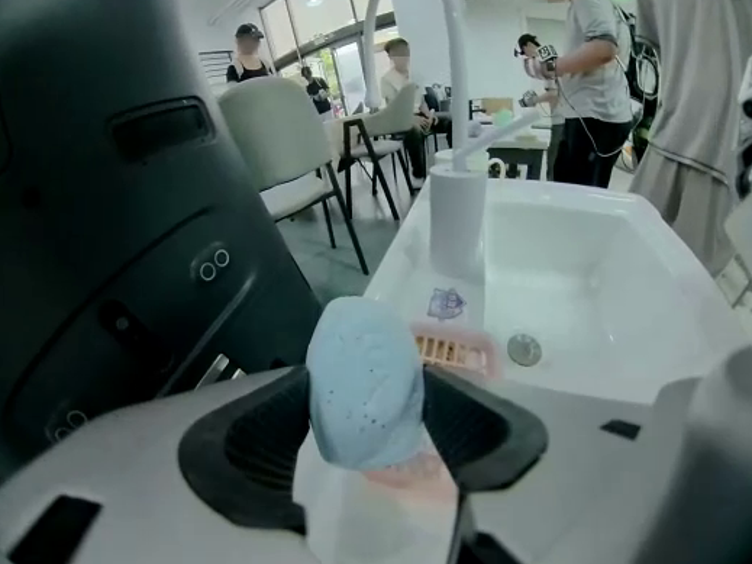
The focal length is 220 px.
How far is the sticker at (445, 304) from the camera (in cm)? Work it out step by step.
True size ≈ 3.4 cm
Edges: (430, 299), (463, 310)
Size in pixels = √((463 - 430)² + (310 - 299)²) = 35 px
Depth = focal length · true size / size in pixels = 220 · 3.4 / 35 = 21.4 cm
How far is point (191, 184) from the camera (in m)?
0.196
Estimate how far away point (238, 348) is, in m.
0.253
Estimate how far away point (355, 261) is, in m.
1.121
